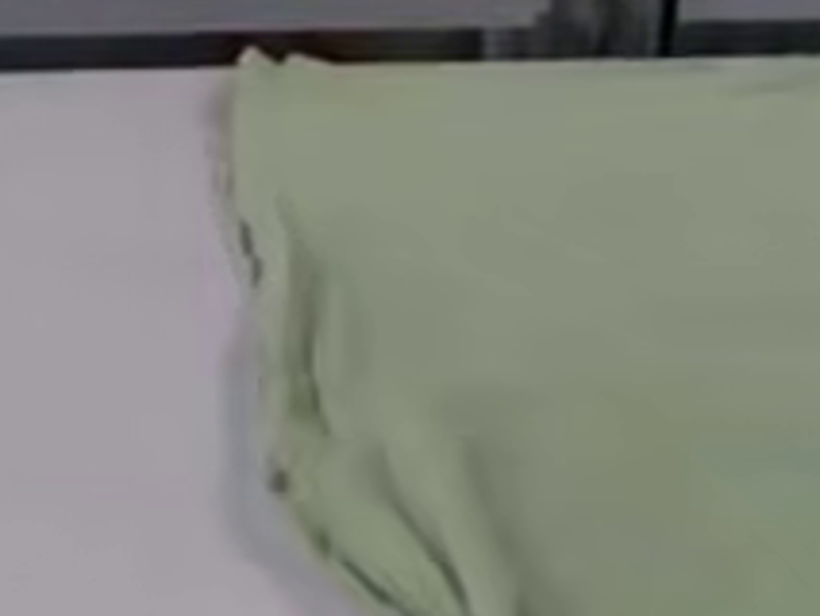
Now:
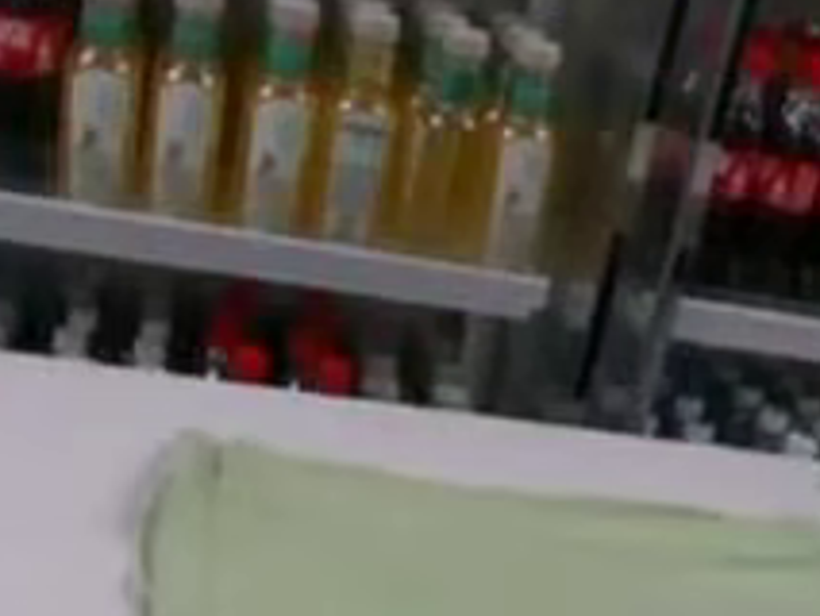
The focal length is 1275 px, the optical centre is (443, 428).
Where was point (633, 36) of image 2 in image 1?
out of view
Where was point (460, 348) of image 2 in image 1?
hidden
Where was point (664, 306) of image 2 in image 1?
out of view
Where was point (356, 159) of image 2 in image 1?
out of view
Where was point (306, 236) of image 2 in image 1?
out of view
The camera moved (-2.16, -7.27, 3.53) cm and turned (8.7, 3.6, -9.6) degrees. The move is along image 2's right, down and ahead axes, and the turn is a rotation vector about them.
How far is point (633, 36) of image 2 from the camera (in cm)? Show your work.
Match in image 1: out of view, so can't triangulate
Depth ≈ 103.1 cm
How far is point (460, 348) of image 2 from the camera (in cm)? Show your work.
Match in image 1: hidden, so can't triangulate
Depth ≈ 134.7 cm
